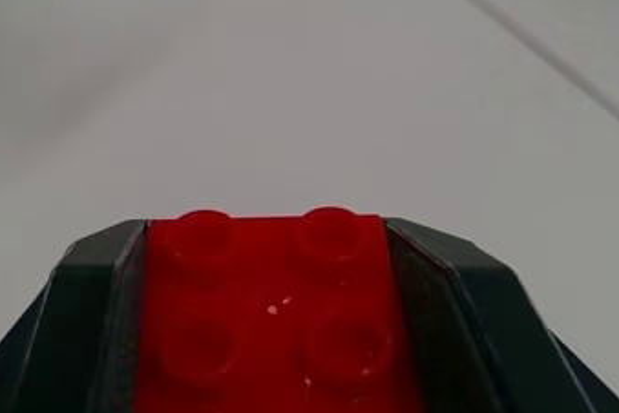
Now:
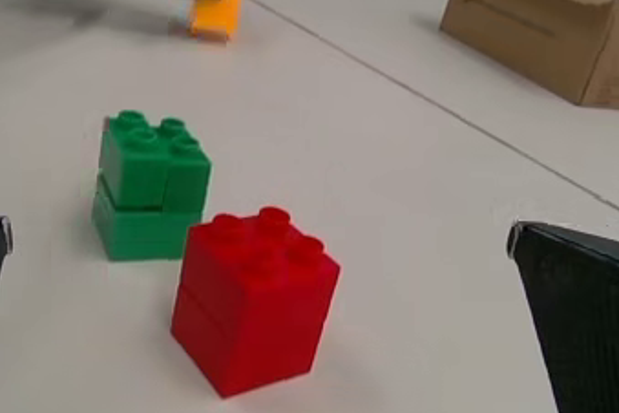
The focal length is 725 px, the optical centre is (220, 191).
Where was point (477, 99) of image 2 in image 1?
out of view
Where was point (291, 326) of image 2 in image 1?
out of view
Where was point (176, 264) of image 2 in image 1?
hidden
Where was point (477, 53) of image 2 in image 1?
out of view
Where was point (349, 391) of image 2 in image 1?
out of view
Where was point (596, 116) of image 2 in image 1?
out of view
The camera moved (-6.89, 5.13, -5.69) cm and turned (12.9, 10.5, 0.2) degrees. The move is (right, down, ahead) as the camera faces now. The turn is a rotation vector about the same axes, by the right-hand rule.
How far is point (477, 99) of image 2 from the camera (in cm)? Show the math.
Same point in image 1: out of view, so can't triangulate
Depth by eye ≈ 49.6 cm
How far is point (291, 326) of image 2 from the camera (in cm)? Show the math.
Same point in image 1: out of view, so can't triangulate
Depth by eye ≈ 19.4 cm
